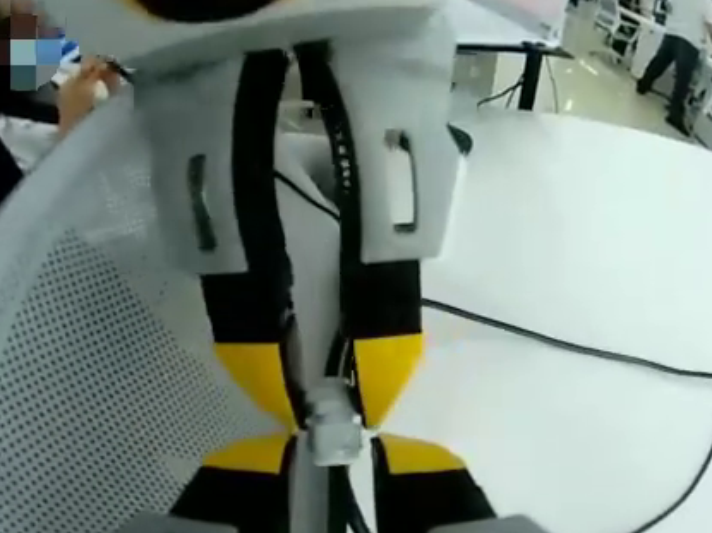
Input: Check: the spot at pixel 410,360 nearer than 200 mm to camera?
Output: yes
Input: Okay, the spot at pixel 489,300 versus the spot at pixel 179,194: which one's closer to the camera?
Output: spot at pixel 179,194
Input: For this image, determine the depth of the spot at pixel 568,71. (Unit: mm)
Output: 2755
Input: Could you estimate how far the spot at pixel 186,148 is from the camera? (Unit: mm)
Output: 80
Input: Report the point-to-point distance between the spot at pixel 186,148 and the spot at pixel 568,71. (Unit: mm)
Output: 3942
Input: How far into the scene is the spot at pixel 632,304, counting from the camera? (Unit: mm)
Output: 302
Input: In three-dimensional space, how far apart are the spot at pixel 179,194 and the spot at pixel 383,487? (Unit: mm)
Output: 89
